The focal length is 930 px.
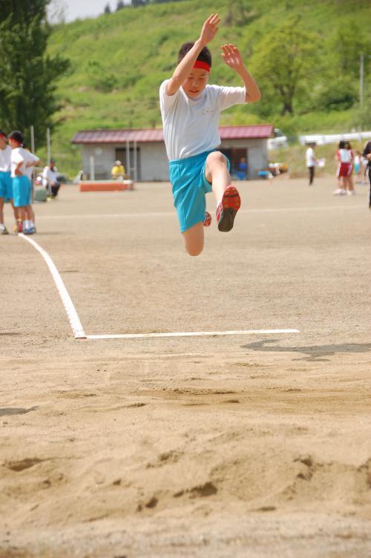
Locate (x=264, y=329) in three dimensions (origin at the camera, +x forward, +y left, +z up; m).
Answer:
(7.73, -0.66, -0.42)

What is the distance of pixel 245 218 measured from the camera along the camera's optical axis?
21.9 meters

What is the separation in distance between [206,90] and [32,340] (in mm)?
2420

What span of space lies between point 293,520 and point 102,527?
27.1 inches

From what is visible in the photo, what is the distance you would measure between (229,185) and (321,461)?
3.22m

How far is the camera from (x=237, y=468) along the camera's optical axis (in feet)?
12.4

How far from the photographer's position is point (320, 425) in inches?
174

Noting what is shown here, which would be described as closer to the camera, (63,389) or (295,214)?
(63,389)

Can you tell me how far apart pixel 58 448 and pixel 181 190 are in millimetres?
3784

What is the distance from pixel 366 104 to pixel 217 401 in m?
72.6

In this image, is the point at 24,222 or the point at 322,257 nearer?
the point at 322,257

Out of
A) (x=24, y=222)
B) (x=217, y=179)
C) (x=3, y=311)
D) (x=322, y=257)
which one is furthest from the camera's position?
(x=24, y=222)

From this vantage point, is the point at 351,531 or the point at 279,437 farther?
the point at 279,437

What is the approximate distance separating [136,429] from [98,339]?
10.1 feet

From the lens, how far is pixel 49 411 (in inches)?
190

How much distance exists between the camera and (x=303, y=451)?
393 cm

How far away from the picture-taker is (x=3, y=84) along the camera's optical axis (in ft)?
194

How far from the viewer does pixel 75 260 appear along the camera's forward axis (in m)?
13.1

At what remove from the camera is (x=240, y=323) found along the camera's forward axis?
8.09 meters

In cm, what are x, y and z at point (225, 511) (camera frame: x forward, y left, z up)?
(345, -15, -86)

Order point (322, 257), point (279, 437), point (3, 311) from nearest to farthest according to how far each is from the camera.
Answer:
point (279, 437)
point (3, 311)
point (322, 257)

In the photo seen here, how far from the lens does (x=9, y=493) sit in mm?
3678

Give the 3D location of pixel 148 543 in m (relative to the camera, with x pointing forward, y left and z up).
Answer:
(3.18, 0.13, -0.91)
